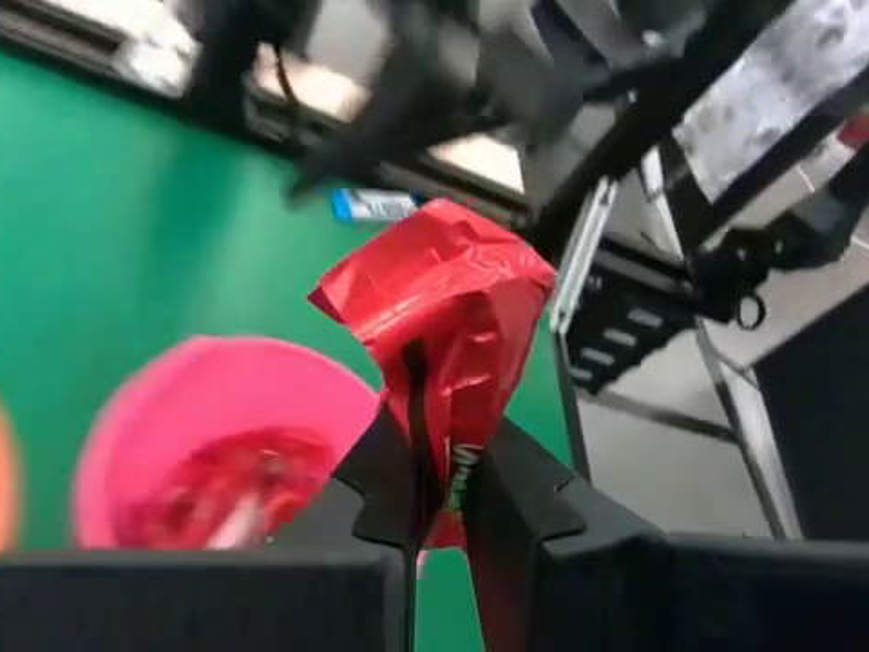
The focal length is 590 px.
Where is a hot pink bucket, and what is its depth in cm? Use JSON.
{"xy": [229, 386], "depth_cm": 29.9}
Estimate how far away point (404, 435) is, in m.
0.087
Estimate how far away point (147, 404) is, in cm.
26.2
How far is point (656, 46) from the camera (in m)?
0.478
